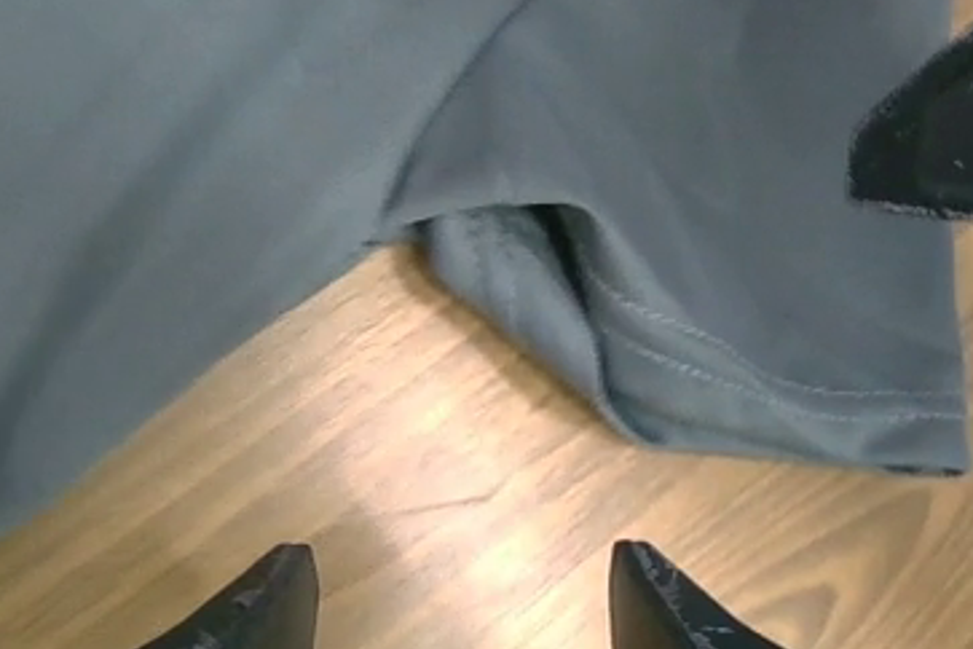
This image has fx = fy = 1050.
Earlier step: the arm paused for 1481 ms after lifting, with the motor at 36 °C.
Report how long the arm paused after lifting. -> 1481 ms
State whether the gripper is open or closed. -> It is open.
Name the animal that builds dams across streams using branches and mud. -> Beavers build dams across streams using branches and mud.
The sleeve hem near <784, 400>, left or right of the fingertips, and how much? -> From here, 6.9 centimetres to the right.
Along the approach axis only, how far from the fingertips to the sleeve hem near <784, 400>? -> That'd be 6.1 centimetres.
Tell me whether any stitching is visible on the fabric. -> Yes, there are lines of stitching near the edge of the fabric.
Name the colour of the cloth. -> The cloth is grey.
